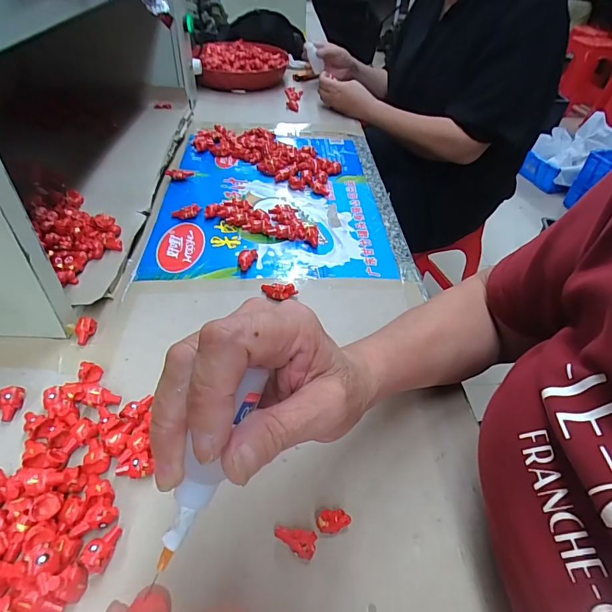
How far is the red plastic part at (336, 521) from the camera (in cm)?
26.2
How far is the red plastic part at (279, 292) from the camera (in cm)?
42.1
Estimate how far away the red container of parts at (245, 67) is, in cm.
94.8
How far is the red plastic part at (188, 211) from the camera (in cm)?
52.1
